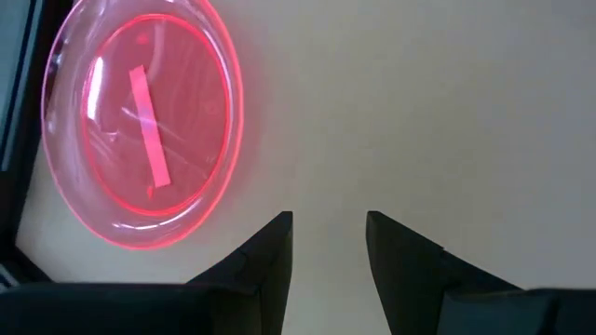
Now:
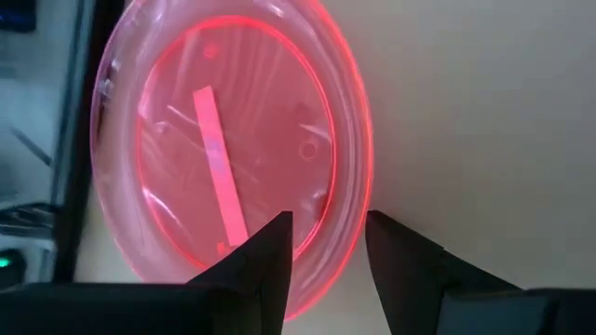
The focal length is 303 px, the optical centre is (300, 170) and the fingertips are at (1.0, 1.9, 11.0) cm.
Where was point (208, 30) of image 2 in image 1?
[140, 24]
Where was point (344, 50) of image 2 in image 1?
[226, 41]
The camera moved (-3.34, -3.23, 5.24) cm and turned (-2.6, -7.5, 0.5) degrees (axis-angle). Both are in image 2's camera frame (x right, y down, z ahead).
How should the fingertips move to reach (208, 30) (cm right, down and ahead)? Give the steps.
Same point in image 1: (140, 24)
Lens distortion: small, but the point shifts too little to triangulate reliably
Estimated depth ≈ 13.1 cm
Right of the camera = (x − centre x) × depth / focal length = (208 − 300) × 13.1 / 303 = -4.0 cm
Down from the camera = (y − centre y) × depth / focal length = (30 − 170) × 13.1 / 303 = -6.1 cm
Offset = (right, down, depth) − fingertips = (-4.0, -6.1, 13.1) − (1.0, 1.9, 11.0) = (-5.0, -8.0, 2.1) cm
Between the fingers? no
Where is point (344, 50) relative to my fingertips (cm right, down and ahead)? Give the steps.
Same point in image 1: (226, 41)
Lens distortion: small
Without the rotation = (226, 41) rotated by (2.6, 7.5, -0.5) degrees = (265, 28)
Shift in x = 265 − 344 = -79 px
Pixels from centre = 265 − 300 = -35 px
Depth = (focal length × move right − pixels from centre × move ahead) / shift = (303 × (-3.34) − (-35) × 5.24) / (-79) = (-1012.02 − (-183.4)) / (-79) = -828.62 / (-79) = 10.5 cm
Right of the camera = (x − centre x) × depth / focal length = (344 − 300) × 10.5 / 303 = 1.5 cm
Down from the camera = (y − centre y) × depth / focal length = (50 − 170) × 10.5 / 303 = -4.2 cm
Offset = (right, down, depth) − fingertips = (1.5, -4.2, 10.5) − (1.0, 1.9, 11.0) = (0.5, -6.1, -0.5) cm
Between the fingers? no
